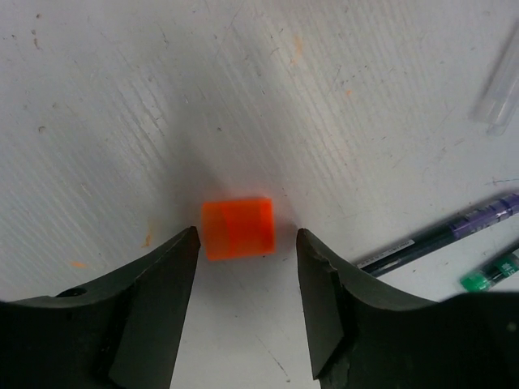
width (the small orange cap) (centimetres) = 3
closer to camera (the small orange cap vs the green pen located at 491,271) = small orange cap
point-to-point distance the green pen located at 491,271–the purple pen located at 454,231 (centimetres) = 4
